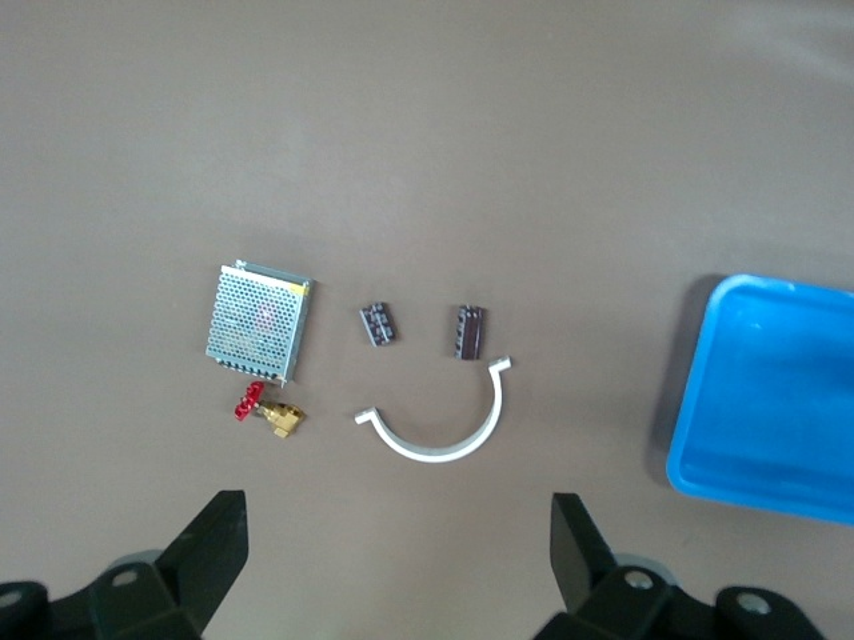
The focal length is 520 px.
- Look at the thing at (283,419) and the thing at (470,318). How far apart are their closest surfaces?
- 203 millimeters
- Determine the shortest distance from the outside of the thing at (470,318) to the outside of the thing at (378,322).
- 70 millimeters
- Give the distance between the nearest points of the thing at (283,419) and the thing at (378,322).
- 130 millimeters
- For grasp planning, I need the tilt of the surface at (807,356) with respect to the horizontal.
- 1 degree
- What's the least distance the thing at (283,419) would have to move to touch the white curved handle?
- 69 millimeters
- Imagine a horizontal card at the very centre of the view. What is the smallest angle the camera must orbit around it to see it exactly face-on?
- 8 degrees
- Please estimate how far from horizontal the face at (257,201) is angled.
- 0 degrees
